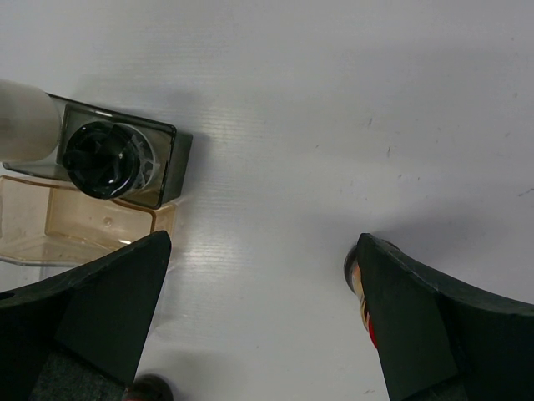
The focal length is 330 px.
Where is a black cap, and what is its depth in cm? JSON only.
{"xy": [101, 158], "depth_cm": 25.0}
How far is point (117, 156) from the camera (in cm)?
25.2
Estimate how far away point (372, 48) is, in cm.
33.7
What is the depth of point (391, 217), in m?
0.356
